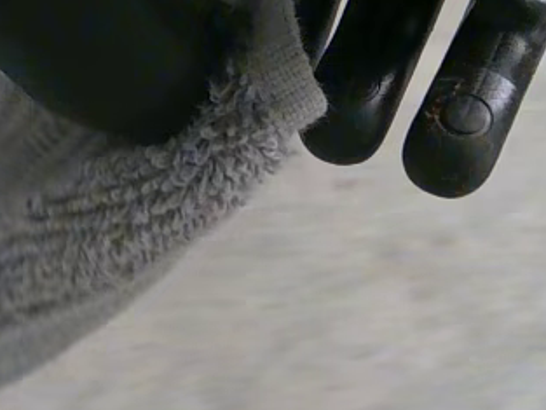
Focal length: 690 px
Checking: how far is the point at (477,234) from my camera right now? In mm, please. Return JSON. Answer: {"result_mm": 664}
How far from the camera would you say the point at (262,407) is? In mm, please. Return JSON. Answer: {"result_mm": 598}
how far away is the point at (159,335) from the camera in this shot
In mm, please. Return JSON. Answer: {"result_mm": 580}
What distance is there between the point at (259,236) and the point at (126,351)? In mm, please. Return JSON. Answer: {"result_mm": 149}
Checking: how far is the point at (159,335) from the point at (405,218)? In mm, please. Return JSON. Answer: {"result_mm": 248}
